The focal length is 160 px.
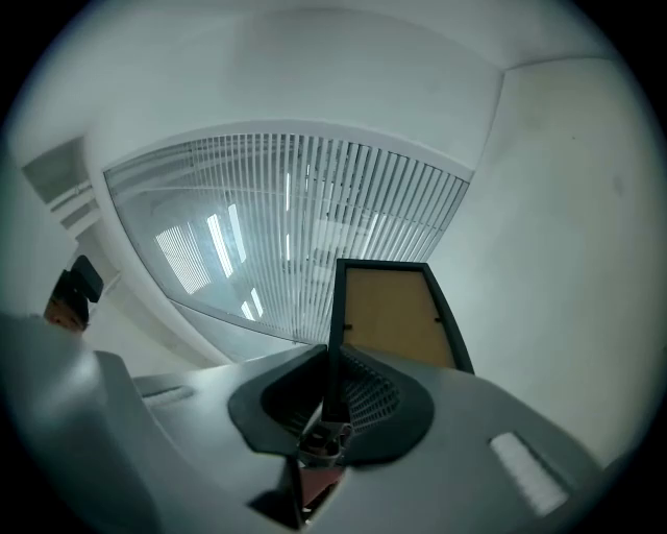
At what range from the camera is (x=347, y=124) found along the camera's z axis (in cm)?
26.9

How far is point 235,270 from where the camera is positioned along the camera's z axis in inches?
24.66

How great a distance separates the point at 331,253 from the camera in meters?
0.53

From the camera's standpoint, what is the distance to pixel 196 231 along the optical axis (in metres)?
0.51

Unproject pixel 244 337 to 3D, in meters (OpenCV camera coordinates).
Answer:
(-0.717, 0.578, 1.098)

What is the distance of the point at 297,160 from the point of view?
35.3cm

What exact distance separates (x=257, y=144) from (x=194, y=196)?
31.9 centimetres

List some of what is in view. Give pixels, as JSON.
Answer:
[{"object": "brown backing", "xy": [401, 312]}]

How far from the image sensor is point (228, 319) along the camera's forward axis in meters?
0.93

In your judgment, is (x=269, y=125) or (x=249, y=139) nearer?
(x=269, y=125)

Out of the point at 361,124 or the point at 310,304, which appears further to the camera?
the point at 310,304

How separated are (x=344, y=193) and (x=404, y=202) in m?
0.17

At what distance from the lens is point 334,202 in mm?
422

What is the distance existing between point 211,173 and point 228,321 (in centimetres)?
96.6

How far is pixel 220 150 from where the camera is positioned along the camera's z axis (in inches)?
13.06

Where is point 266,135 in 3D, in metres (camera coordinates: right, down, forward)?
(-0.168, -0.325, 0.308)

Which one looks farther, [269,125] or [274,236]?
[274,236]

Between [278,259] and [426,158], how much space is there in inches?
21.64
